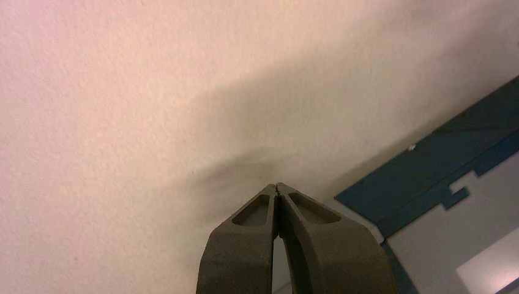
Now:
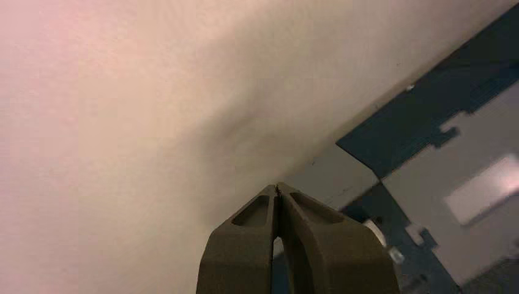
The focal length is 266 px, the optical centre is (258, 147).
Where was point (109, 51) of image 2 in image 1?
[173, 146]
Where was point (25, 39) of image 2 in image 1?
[97, 122]
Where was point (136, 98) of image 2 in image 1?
[187, 193]
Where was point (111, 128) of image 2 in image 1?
[153, 219]
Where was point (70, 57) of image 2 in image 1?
[134, 145]
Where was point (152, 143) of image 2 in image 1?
[191, 240]
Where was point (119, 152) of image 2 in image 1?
[154, 243]
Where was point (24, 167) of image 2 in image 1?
[49, 243]
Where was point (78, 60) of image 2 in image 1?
[141, 149]
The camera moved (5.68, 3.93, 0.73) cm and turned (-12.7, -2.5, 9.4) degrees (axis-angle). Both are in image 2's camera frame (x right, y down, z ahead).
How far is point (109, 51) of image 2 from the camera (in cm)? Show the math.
In image 1: (173, 146)
Lens distortion: small
With the camera's turn undone = (173, 146) rotated by (12.7, 2.5, -9.4) degrees = (180, 100)
Parallax in x = 180 - 109 = 71 px
Pixels from centre = 180 - 258 = -78 px
Depth = (focal length * move right - pixels from centre * move ahead) / parallax = (266 * 5.68 - (-78) * 0.73) / 71 = (1510.88 - (-56.94)) / 71 = 1567.82 / 71 = 22.1 cm
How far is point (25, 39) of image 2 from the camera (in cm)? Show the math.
In image 1: (97, 122)
Lens distortion: small
With the camera's turn undone = (97, 122) rotated by (12.7, 2.5, -9.4) degrees = (100, 89)
Parallax in x = 100 - 25 = 75 px
Pixels from centre = 100 - 258 = -158 px
Depth = (focal length * move right - pixels from centre * move ahead) / parallax = (266 * 5.68 - (-158) * 0.73) / 75 = (1510.88 - (-115.34)) / 75 = 1626.22 / 75 = 21.7 cm
